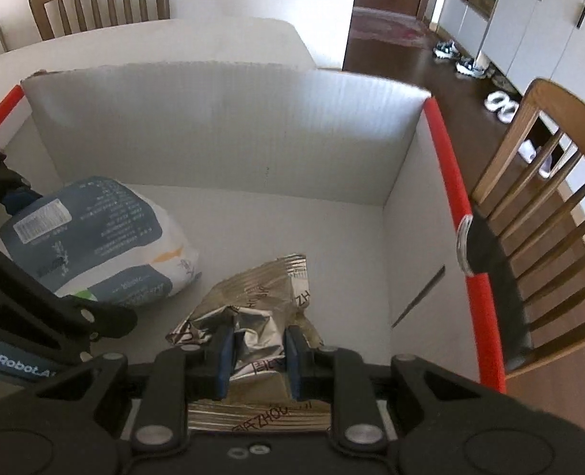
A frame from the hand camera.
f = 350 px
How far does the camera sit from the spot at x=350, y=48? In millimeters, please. Around 1972 mm
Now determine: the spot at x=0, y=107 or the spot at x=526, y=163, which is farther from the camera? The spot at x=526, y=163
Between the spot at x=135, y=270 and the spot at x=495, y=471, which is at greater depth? The spot at x=135, y=270
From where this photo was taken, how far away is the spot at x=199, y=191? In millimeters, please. Around 265 mm
